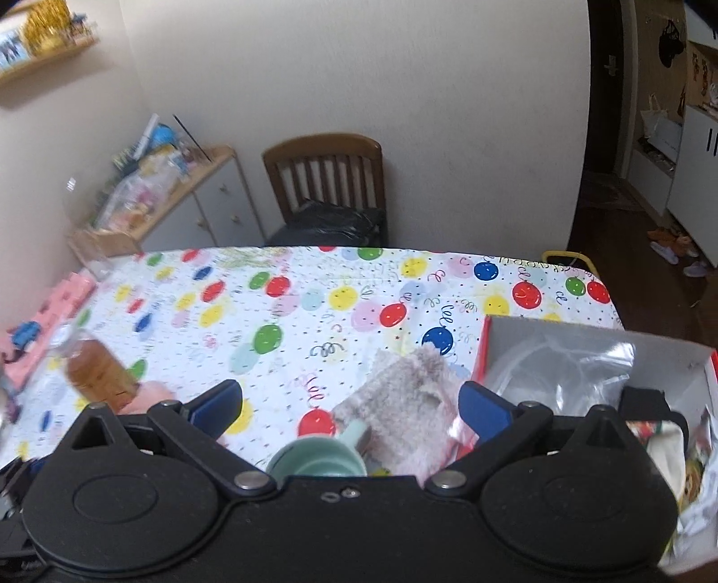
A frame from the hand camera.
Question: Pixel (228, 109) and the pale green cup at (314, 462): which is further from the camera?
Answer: pixel (228, 109)

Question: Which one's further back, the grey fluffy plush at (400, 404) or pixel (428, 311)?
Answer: pixel (428, 311)

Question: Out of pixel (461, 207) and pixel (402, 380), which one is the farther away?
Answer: pixel (461, 207)

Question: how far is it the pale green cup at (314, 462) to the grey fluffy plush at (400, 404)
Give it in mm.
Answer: 107

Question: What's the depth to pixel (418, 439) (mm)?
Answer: 301

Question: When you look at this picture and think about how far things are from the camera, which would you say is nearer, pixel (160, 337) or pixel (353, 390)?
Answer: pixel (353, 390)

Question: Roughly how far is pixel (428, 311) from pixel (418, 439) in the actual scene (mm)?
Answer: 185

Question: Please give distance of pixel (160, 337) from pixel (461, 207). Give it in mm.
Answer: 1059

